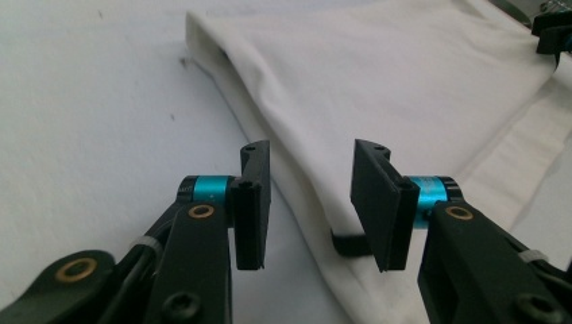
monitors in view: false
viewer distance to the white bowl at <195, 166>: not found
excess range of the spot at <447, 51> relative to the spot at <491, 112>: 42 millimetres
